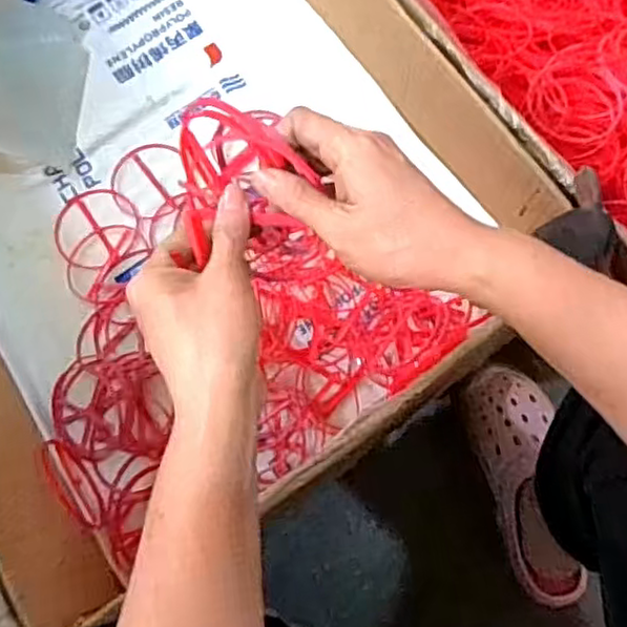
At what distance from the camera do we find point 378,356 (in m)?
0.678

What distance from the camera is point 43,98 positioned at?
2.442ft

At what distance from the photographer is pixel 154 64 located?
0.762 metres

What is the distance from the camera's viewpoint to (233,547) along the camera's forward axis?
33.7 centimetres

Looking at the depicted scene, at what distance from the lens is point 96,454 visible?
679 mm

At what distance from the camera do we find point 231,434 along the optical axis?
1.105 feet

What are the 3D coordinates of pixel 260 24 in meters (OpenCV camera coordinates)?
(-0.060, -0.331, 0.763)

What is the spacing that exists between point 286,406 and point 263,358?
0.049 metres

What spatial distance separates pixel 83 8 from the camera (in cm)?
76.6

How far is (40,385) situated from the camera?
69.5cm

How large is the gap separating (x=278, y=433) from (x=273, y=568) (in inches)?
8.84

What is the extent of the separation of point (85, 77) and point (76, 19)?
0.073 metres

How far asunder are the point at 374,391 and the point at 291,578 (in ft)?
0.876

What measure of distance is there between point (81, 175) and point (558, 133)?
497 mm

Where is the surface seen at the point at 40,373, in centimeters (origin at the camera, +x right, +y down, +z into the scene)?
(-26.7, 5.4, 69.9)

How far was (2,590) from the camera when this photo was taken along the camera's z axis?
1.623 feet

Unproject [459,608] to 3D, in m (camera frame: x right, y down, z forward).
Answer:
(0.152, 0.301, 0.788)
